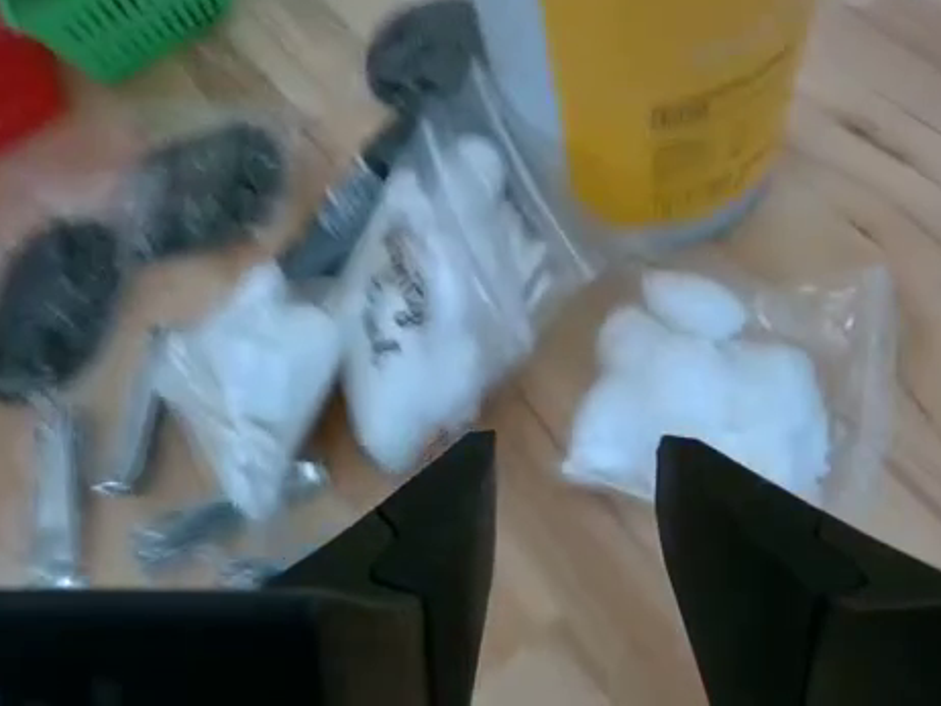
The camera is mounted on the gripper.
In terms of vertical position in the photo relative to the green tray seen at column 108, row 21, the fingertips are further down.
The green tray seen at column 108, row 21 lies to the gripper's left.
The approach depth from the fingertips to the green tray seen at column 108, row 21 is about 29.3 cm.
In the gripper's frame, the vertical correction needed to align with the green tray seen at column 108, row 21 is 9.4 cm up.
